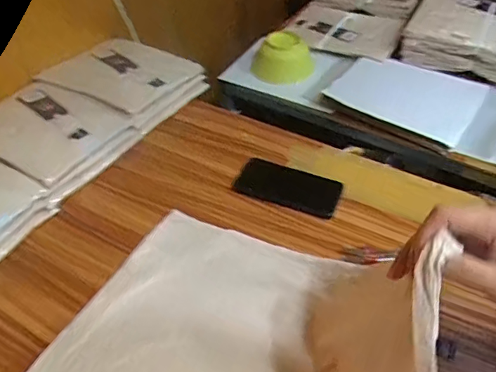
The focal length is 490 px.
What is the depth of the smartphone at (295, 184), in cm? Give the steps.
Opposite edges: (240, 172), (338, 202)
Actual span parallel to the image plane ≈ 16.6 cm
Apparent span = sqrt((338 - 240)^2 + (202 - 172)^2) = 102 px
Depth = focal length * actual span / apparent span = 490 * 16.6 / 102 = 79.7 cm
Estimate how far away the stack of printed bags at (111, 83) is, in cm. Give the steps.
Opposite edges: (33, 77), (205, 83)
Actual span parallel to the image plane ≈ 33.7 cm
Apparent span = sqrt((205 - 33)^2 + (83 - 77)^2) = 172 px
Depth = focal length * actual span / apparent span = 490 * 33.7 / 172 = 96.0 cm
